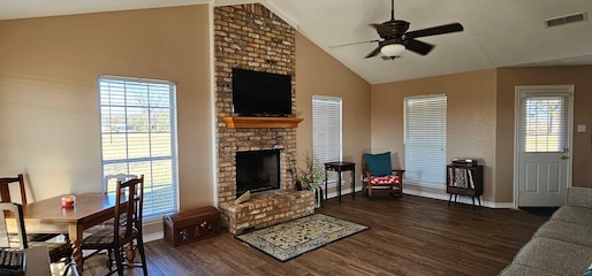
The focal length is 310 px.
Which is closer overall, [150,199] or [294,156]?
[150,199]

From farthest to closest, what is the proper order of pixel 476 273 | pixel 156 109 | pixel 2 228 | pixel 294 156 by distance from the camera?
pixel 294 156, pixel 156 109, pixel 476 273, pixel 2 228

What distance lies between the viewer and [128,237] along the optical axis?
2.89 meters

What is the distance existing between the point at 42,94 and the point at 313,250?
335cm

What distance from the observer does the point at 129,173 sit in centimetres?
387

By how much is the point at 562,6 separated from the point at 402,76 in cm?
289

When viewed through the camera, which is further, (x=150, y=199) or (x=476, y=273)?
(x=150, y=199)

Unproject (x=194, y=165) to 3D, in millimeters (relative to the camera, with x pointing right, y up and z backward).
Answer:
(-1415, -376, -4343)

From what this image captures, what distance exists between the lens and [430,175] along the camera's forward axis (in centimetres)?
625

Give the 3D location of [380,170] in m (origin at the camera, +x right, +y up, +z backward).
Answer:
(1.68, -0.65, -6.25)

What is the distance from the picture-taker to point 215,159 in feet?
14.7

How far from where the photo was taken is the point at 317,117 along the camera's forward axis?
6.02 meters

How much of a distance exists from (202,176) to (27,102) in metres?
2.09

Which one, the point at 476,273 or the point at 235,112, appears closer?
the point at 476,273

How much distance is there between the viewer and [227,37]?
14.8 ft

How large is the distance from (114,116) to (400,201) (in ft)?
16.1

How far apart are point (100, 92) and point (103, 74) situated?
0.21 meters

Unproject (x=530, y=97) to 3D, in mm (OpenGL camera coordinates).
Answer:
(3929, 685, -5293)

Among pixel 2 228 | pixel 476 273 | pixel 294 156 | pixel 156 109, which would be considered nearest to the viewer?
pixel 2 228

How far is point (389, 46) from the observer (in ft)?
10.1

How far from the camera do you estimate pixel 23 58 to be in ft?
10.2

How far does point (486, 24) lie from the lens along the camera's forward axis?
14.1ft

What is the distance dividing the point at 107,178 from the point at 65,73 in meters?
1.23
